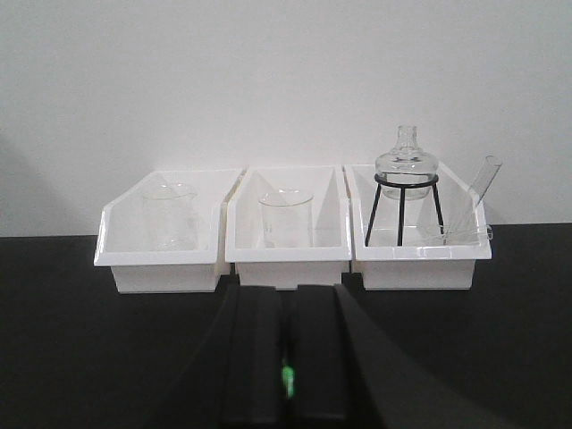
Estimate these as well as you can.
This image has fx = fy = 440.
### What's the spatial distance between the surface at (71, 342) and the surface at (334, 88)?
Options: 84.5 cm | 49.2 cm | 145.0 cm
49.2 cm

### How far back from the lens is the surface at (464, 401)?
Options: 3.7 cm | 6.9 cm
6.9 cm

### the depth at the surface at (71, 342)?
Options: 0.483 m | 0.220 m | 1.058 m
0.483 m

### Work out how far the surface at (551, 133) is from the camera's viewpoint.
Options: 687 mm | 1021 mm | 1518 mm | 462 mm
687 mm

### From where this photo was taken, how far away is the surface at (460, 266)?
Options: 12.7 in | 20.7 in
20.7 in

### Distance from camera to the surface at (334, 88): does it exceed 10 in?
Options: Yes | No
Yes

